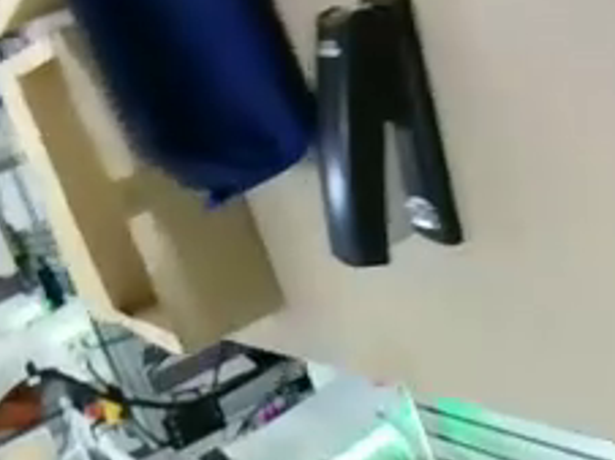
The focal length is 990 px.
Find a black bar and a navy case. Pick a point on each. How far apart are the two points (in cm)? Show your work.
Black bar: pixel (385, 167), depth ≈ 42.6 cm
Navy case: pixel (161, 12), depth ≈ 50.2 cm
Difference across the image ≈ 15.5 cm
Depth difference = 50.2 - 42.6 = 7.6 cm
Straight-line distance = √(difference across the image² + depth difference²) = √(15.5² + 7.6²) = 17.3 cm
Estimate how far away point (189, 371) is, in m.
2.843
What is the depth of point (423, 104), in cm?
42.5
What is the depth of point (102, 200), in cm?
80.6
